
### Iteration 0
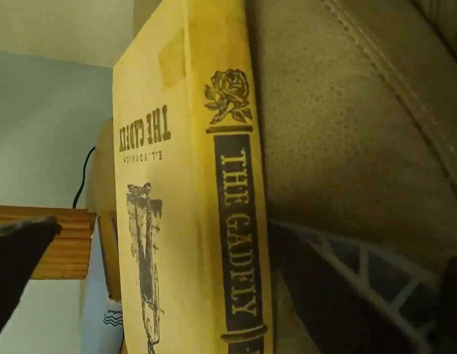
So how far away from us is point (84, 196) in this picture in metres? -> 0.627
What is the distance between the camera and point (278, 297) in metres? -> 0.119
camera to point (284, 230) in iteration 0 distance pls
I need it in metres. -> 0.111

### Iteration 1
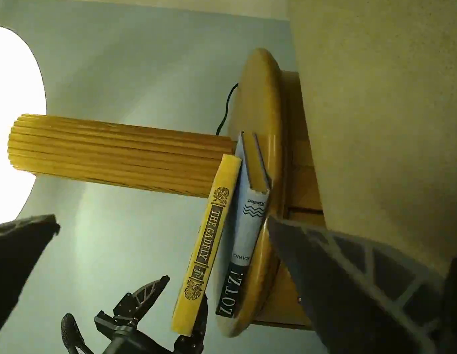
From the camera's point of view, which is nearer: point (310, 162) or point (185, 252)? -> point (310, 162)
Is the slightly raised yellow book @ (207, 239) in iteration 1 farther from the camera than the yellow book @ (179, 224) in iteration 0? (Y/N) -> Y
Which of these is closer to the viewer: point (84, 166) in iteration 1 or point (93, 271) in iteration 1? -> point (84, 166) in iteration 1
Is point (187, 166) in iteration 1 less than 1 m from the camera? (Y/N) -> Y
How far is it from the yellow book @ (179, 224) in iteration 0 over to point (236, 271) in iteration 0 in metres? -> 0.031
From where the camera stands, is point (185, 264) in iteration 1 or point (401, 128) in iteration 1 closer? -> point (401, 128) in iteration 1
